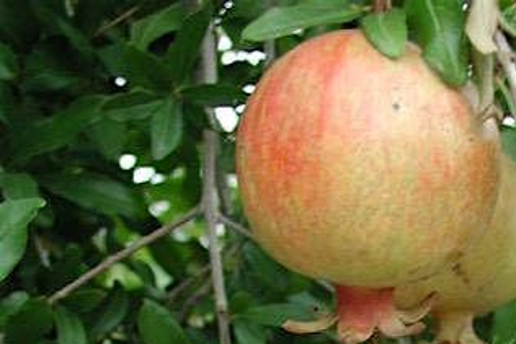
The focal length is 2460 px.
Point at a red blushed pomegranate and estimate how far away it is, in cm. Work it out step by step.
Pixel: (364, 173)
Edge pixels: (315, 39), (407, 330)
Size in pixels = √((407 − 315)² + (330 − 39)²) = 305 px
Real size ≈ 10.6 cm
Depth = focal length × real size / size in pixels = 2460 × 10.6 / 305 = 85.5 cm
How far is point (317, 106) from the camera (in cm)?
84.5
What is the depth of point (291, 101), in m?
0.85
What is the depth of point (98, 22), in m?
1.22
